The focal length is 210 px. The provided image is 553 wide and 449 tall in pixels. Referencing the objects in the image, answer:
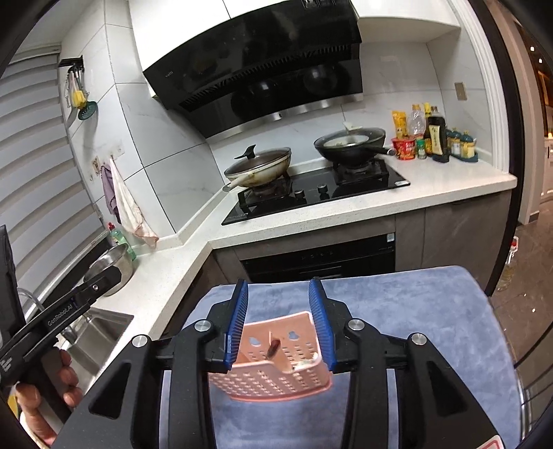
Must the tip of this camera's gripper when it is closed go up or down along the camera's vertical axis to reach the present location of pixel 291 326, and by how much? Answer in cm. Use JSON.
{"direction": "down", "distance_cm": 9.2}

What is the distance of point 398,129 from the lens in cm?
93.6

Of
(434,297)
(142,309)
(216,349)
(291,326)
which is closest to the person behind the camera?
(216,349)

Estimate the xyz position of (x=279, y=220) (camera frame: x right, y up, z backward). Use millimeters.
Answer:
(5, 39, -748)

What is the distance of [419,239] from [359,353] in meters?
0.783

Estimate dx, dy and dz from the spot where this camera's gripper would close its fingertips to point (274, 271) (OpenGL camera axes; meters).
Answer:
(-0.015, -0.119, -0.713)

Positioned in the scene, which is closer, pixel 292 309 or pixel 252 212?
pixel 292 309

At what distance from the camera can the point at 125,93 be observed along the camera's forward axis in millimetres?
558

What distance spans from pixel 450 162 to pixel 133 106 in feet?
4.639

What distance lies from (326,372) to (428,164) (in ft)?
3.166

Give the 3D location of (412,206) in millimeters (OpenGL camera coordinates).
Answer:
(439, 85, -599)

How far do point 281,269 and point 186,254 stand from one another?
371 mm

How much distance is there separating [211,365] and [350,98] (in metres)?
1.162

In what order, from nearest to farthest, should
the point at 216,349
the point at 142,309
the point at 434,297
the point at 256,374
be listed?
the point at 216,349, the point at 256,374, the point at 434,297, the point at 142,309

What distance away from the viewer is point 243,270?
86.6 cm

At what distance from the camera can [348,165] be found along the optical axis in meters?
0.848

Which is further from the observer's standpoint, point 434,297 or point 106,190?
point 106,190

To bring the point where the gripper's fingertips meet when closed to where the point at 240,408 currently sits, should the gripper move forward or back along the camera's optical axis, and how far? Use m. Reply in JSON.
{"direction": "forward", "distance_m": 0.144}

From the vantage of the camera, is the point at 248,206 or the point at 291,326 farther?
the point at 248,206

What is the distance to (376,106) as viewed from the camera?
36.56 inches

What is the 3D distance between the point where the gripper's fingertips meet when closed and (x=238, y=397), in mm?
304

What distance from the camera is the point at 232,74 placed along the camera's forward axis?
0.702 meters

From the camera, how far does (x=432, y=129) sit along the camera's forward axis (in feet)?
2.326

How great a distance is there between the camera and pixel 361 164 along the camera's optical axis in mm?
839

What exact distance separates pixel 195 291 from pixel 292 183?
2.250ft

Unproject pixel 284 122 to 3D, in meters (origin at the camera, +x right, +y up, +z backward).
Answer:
(0.037, 0.600, -1.066)

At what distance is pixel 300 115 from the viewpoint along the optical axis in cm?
103.3
